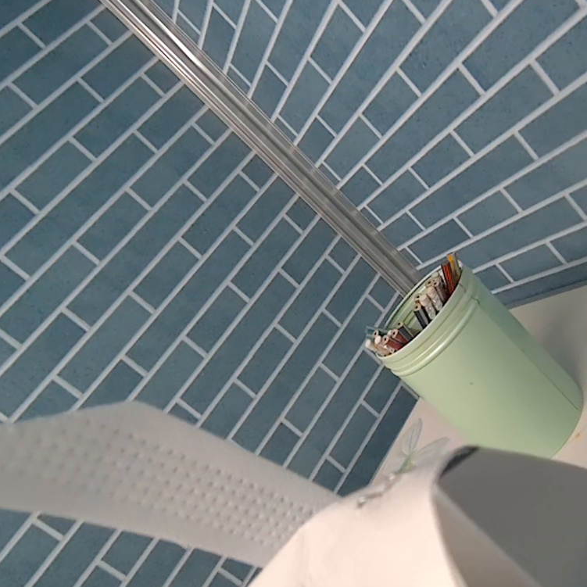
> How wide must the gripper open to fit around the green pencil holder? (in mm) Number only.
97
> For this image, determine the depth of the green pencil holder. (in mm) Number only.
433
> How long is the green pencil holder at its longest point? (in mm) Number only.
157
